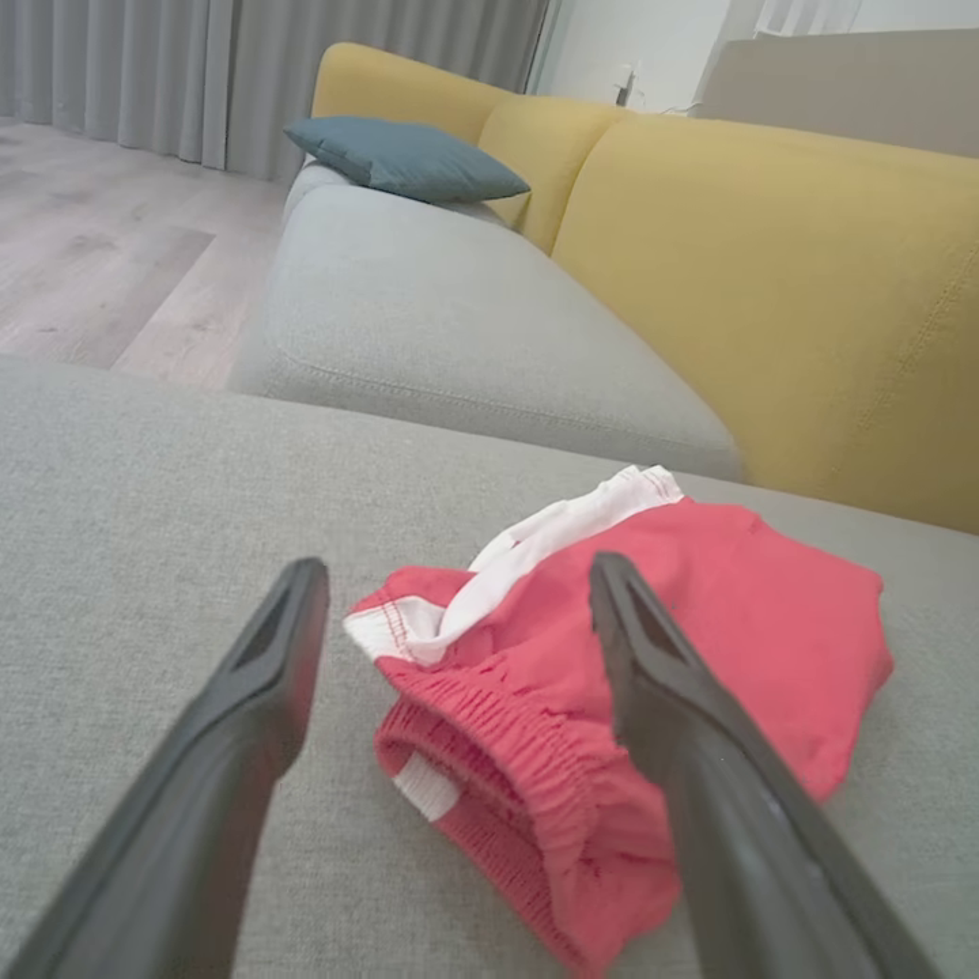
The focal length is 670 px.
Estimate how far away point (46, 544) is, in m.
0.266
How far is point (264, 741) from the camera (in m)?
0.076
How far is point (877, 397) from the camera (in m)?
0.668
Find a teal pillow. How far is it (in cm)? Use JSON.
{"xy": [396, 158], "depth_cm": 157.4}
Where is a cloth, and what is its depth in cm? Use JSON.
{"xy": [499, 752], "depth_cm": 16.2}
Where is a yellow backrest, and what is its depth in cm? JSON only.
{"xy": [892, 297], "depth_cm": 64.9}
